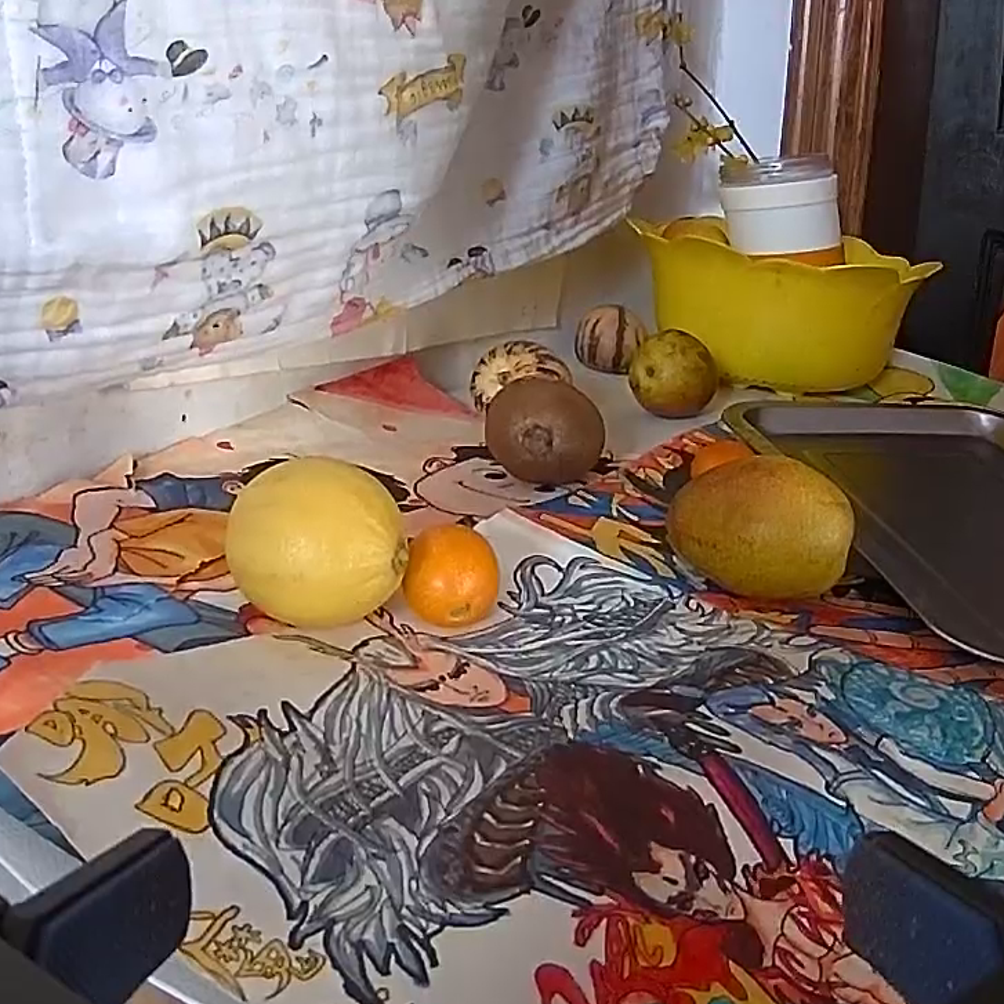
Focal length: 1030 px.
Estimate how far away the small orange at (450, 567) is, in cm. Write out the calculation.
Real size ≈ 3.4 cm
Opposite edges: (450, 524), (450, 627)
Apparent size = 627 - 524 = 103 px
Distance from the camera = focal length * real size / apparent size = 1030 * 3.4 / 103 = 34.0 cm
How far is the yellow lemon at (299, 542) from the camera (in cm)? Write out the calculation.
Real size ≈ 5.7 cm
Opposite edges: (225, 542), (405, 542)
Apparent size = 405 - 225 = 180 px
Distance from the camera = focal length * real size / apparent size = 1030 * 5.7 / 180 = 32.6 cm
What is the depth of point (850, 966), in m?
0.21
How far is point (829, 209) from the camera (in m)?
0.63
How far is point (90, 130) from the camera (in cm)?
31.5
